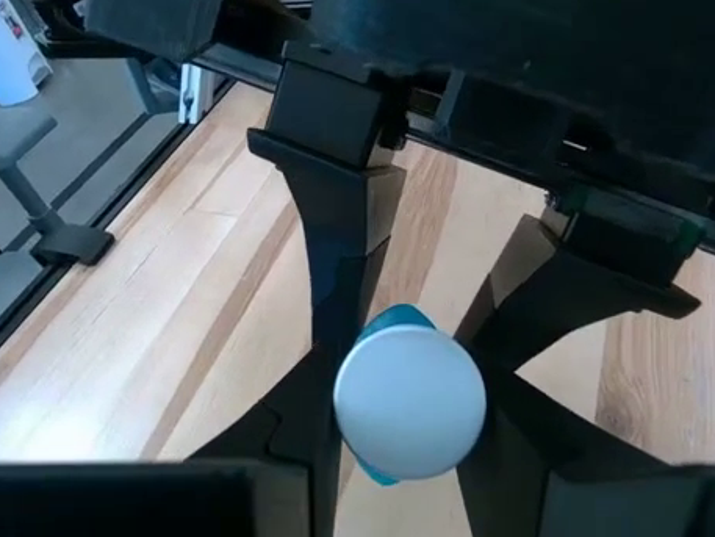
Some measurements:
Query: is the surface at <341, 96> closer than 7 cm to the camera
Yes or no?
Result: no
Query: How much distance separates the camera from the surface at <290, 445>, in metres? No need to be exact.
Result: Close to 0.06 m.
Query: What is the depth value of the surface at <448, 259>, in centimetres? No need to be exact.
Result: 27 cm or so.
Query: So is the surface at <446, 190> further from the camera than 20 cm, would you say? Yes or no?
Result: yes
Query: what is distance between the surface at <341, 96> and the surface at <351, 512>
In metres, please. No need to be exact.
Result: I'd say 0.16 m.
